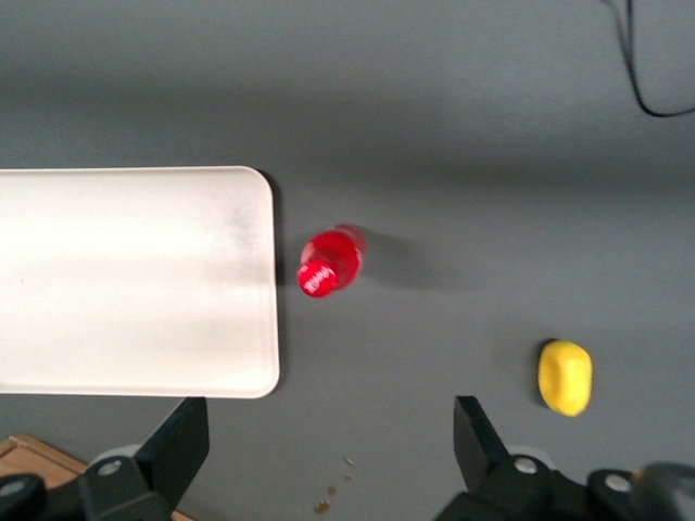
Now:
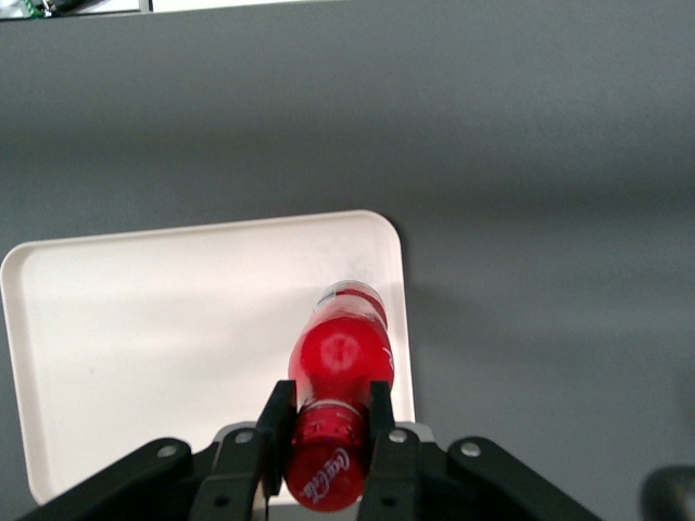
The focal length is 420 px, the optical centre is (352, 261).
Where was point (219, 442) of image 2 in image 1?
on the gripper
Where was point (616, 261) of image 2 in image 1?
[449, 224]
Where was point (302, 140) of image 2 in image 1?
[199, 103]
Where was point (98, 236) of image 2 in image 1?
[29, 169]
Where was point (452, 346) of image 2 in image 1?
hidden
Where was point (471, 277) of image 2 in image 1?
[331, 228]
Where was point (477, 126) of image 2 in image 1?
[343, 102]
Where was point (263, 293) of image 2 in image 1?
[163, 228]
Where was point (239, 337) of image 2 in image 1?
[143, 262]
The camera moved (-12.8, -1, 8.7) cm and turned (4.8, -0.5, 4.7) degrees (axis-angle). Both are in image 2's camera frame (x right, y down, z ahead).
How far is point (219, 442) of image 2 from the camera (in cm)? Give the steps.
In image 1: it moves with the camera, so can't triangulate
Depth by eye ≈ 10.9 cm
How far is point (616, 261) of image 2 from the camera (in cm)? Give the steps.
In image 1: (449, 224)
Lens distortion: small
Without the rotation = (449, 224) rotated by (-4.8, 0.5, -4.7) degrees = (450, 251)
Shift in x = 450 - 616 = -166 px
Pixels from centre = 450 - 352 = 98 px
Depth = (focal length × move right - pixels from centre × move ahead) / shift = (420 × (-12.8) - 98 × 8.7) / (-166) = (-5376 - 852.6) / (-166) = -6228.6 / (-166) = 37.5 cm
